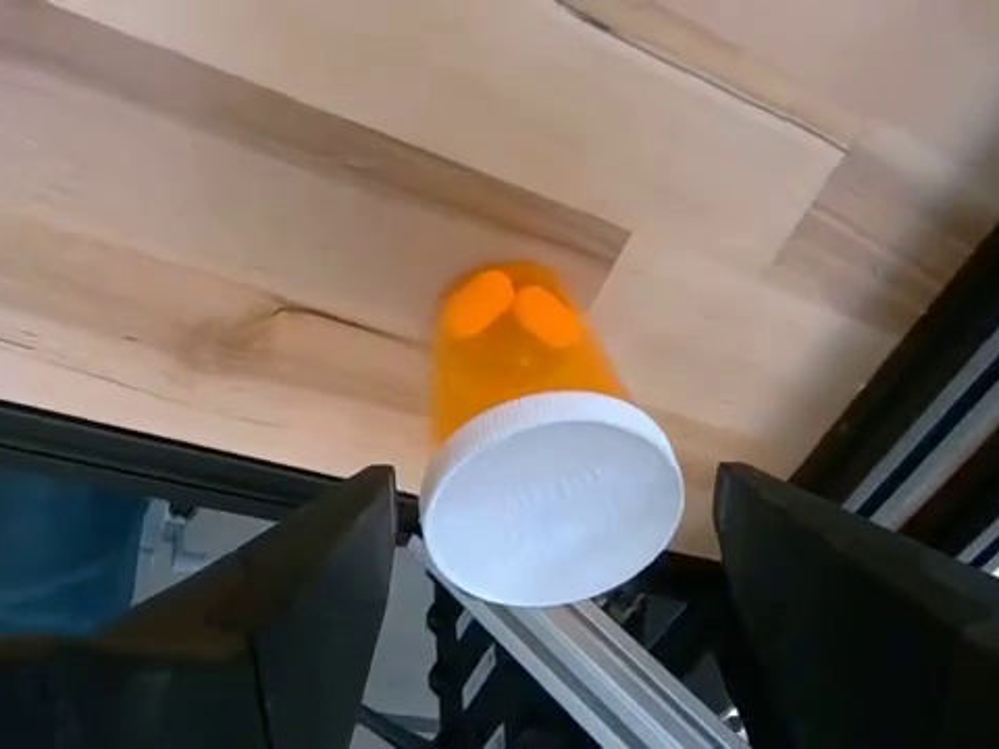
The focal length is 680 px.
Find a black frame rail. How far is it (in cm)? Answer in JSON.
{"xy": [987, 356], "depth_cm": 17.8}
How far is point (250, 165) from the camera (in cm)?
14.3
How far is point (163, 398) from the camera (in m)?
0.172
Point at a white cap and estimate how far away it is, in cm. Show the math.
Location: (554, 500)
Edge pixels: (421, 498), (683, 498)
Span in pixels = 683 − 421 = 262 px
Real span ≈ 4.5 cm
Distance = focal length × real span / span in pixels = 680 × 4.5 / 262 = 11.7 cm
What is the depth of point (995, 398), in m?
0.188
